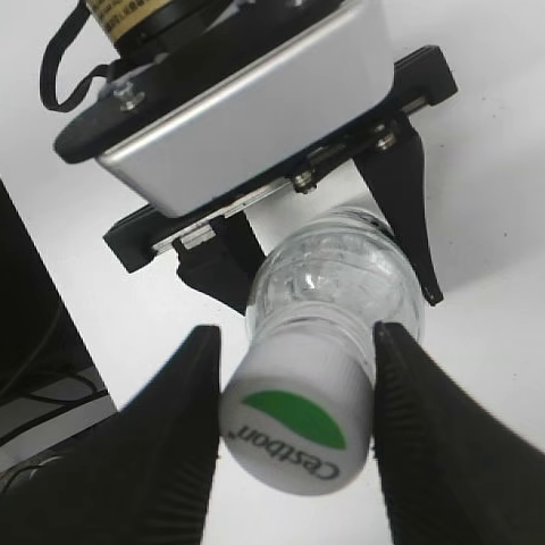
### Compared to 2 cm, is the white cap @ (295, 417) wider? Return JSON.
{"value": true}

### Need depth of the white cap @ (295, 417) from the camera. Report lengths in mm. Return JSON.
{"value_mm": 108}

